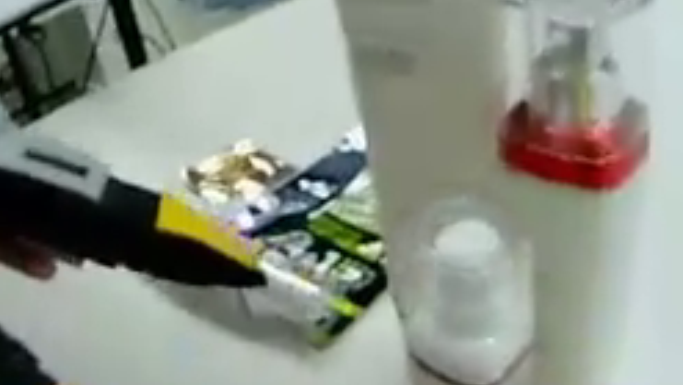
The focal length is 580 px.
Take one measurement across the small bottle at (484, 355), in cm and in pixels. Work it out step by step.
Physical size ≈ 3.1 cm
Edges: (410, 359), (529, 354)
Size in the image = √((529 - 410)² + (359 - 354)²) = 119 px
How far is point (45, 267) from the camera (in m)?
0.19
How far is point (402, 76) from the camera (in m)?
0.17
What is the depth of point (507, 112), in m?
0.16
